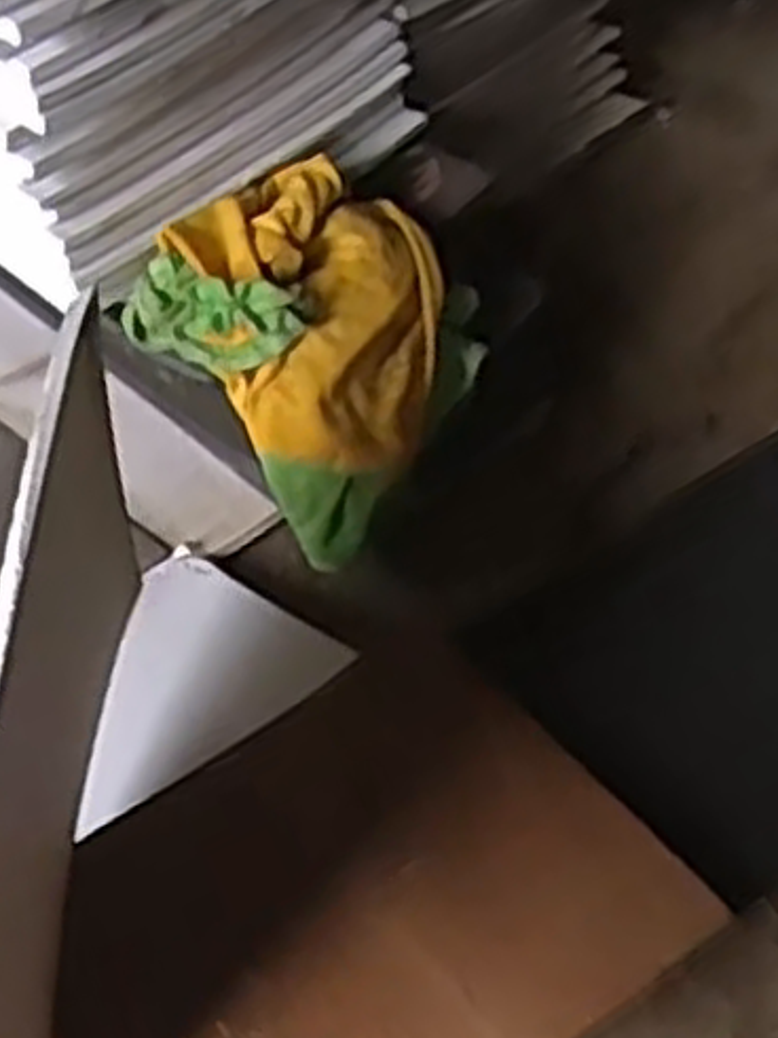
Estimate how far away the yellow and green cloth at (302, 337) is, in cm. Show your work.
Endpoints: (165, 225), (384, 500)
Physical size ≈ 22.1 cm
Size in the image = √((384 - 165)² + (500 - 225)²) = 352 px
Focal length ≈ 1460 px
Depth = focal length · physical size / size in the image = 1460 · 22.1 / 352 = 91.7 cm
